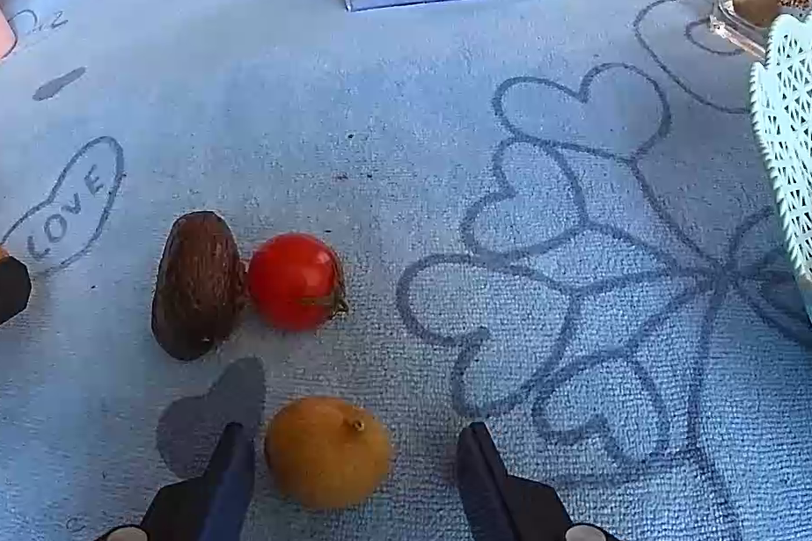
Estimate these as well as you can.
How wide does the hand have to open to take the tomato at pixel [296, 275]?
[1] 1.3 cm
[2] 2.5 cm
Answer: [2]
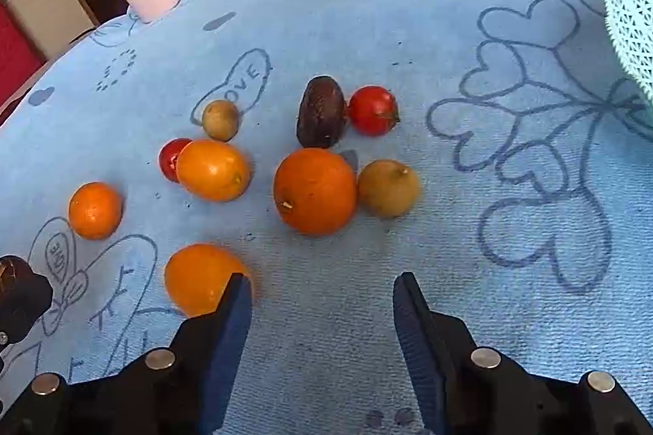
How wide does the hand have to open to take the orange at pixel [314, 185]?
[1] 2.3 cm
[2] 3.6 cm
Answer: [2]
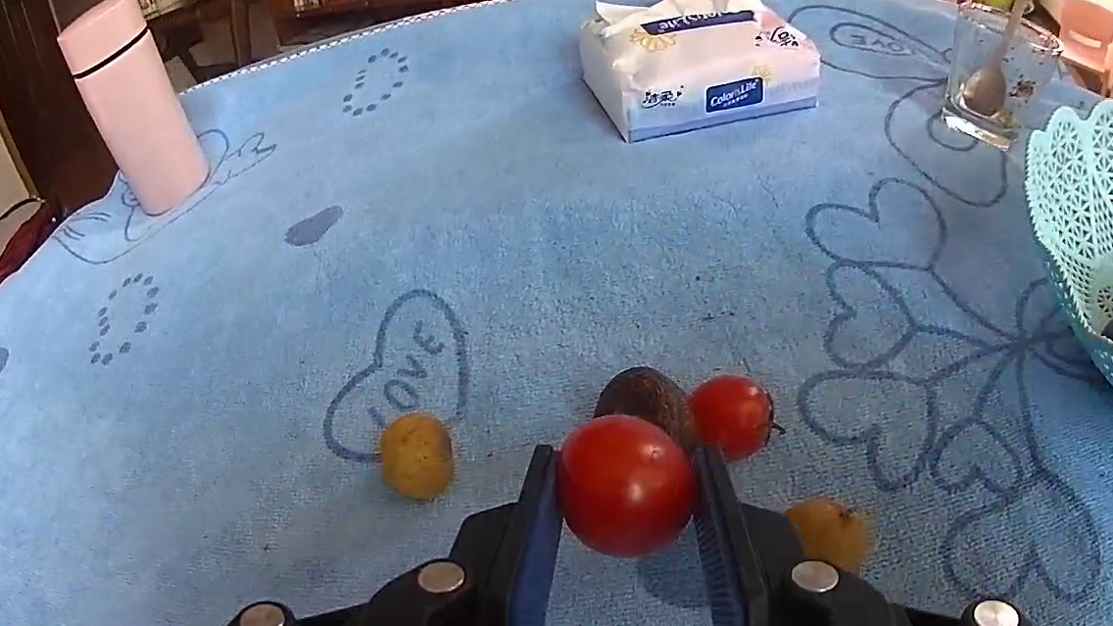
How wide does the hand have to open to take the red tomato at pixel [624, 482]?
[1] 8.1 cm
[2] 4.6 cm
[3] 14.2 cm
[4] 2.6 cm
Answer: [4]
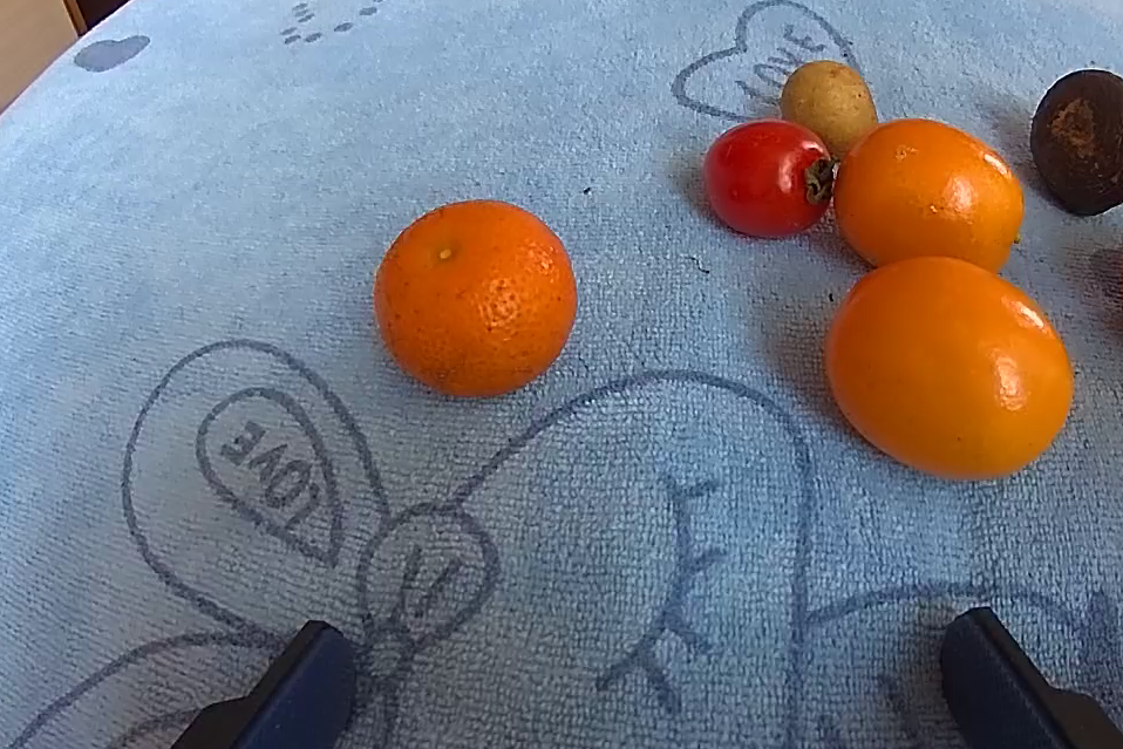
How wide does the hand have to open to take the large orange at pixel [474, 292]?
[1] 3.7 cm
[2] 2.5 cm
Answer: [1]
